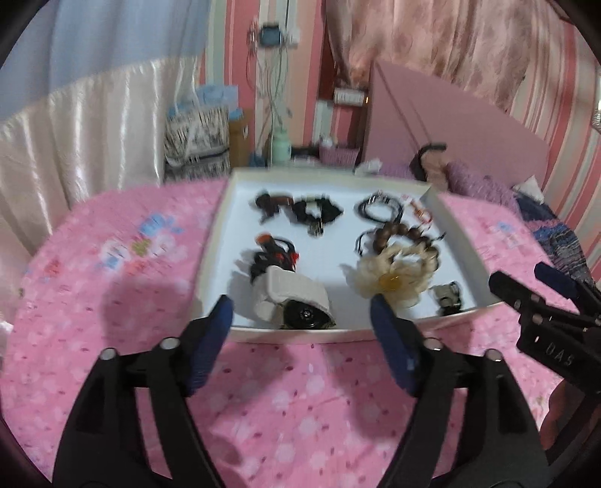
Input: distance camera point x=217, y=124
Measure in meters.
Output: 0.648 meters
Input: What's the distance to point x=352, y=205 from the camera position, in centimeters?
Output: 33.6 centimeters
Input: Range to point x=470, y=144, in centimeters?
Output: 101.1 centimeters
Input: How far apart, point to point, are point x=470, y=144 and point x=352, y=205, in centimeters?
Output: 125.4 centimeters
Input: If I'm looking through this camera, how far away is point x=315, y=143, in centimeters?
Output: 112.1 centimeters
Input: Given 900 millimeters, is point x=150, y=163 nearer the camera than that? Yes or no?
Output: yes
